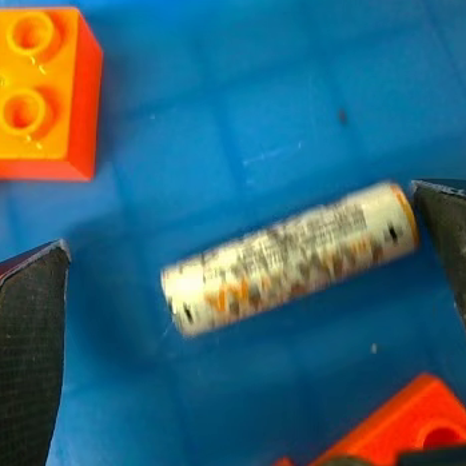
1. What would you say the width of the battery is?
0.014 meters.
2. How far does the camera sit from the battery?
0.095 meters.
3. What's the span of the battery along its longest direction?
0.048 meters.
